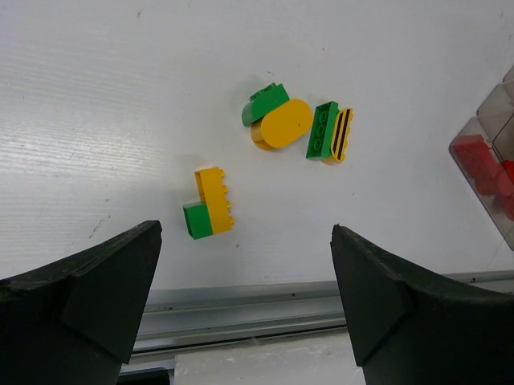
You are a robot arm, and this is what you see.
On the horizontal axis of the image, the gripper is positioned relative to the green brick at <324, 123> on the left.
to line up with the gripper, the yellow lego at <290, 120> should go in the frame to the left.
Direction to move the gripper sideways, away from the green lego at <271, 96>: left.
